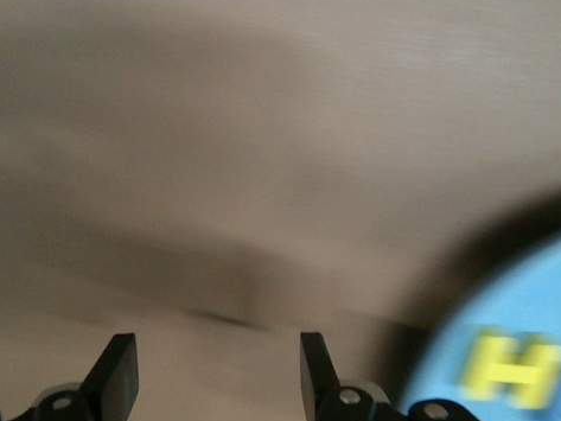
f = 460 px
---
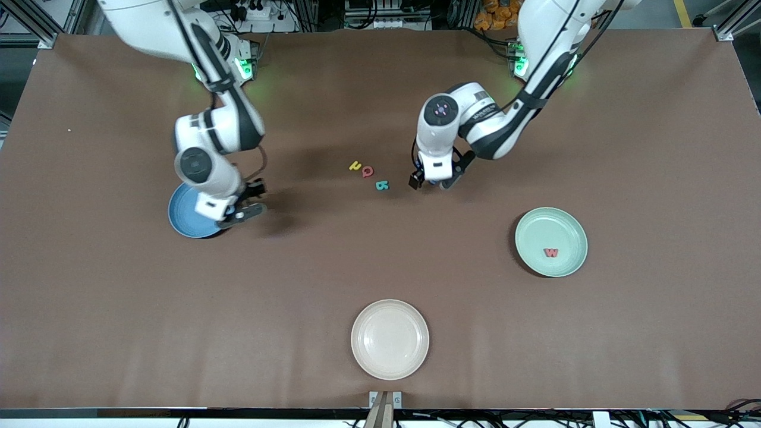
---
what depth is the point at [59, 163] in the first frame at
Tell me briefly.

Somewhere near 16.2 centimetres.

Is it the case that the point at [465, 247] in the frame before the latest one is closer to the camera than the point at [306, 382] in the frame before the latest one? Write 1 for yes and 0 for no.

0

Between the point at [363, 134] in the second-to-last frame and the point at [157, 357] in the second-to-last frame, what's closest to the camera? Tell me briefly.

Looks like the point at [363, 134] in the second-to-last frame.

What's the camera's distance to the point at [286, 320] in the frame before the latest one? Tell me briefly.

Approximately 19.0 centimetres.

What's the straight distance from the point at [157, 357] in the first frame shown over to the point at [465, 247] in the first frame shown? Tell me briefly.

13.2 centimetres or so.

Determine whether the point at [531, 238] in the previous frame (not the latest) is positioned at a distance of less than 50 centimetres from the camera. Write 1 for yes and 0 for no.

1

